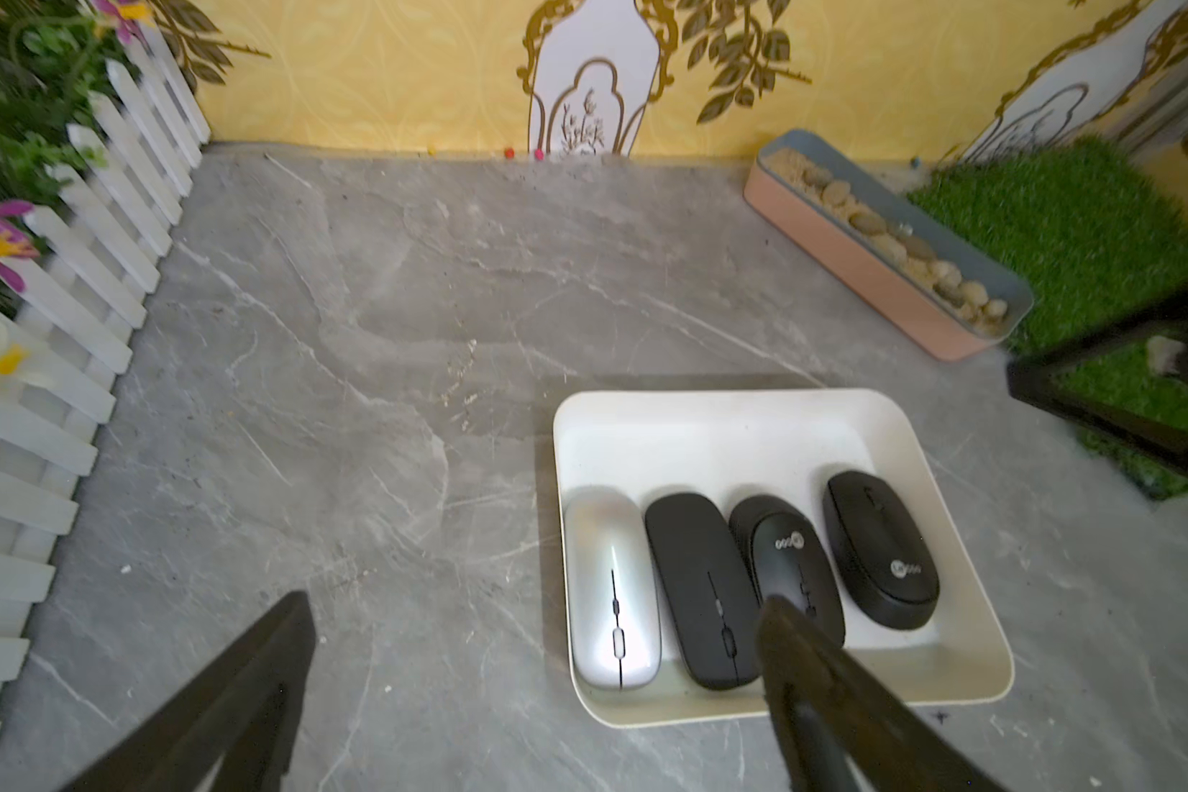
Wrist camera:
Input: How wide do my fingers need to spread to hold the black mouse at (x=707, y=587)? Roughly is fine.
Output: 5 cm
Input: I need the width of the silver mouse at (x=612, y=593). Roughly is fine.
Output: 6 cm
